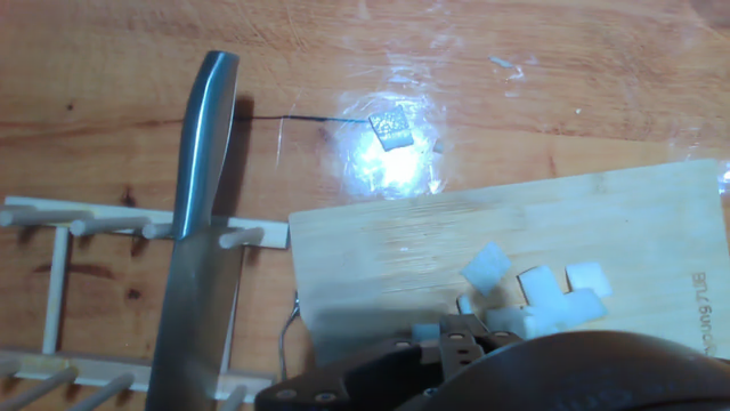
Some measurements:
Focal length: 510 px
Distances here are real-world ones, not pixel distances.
**Say how far the spot at <129, 375> is from the spot at <297, 90>. Answer in a sentence.**
The vector from the spot at <129, 375> to the spot at <297, 90> has a length of 25.0 centimeters.

**Estimate the camera's range to the spot at <603, 312>. Answer in a sentence.**
The image puts the spot at <603, 312> at a depth of 37.8 centimeters.

**Along the viewing direction, how far away is the spot at <331, 280>? Answer in a sentence.**
Measured from the camera, the spot at <331, 280> is 39.1 centimeters away.

